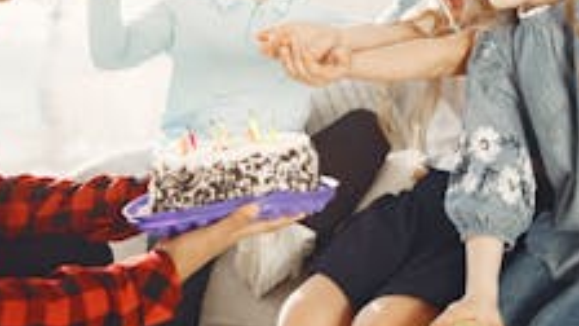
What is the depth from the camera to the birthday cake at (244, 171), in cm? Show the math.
Edge pixels: (149, 180), (318, 155)
Actual size across the line of sight ≈ 21.8 cm
Size in the image = √((318 - 149)² + (180 - 155)²) = 171 px
Focal length ≈ 1150 px
Distance from the camera = focal length · actual size / size in the image = 1150 · 21.8 / 171 = 146.6 cm
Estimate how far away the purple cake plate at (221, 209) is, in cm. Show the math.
Edge pixels: (127, 219), (334, 197)
Actual size across the line of sight ≈ 24.6 cm
Size in the image = √((334 - 127)² + (219 - 197)²) = 208 px
Distance from the camera = focal length · actual size / size in the image = 1150 · 24.6 / 208 = 136.0 cm
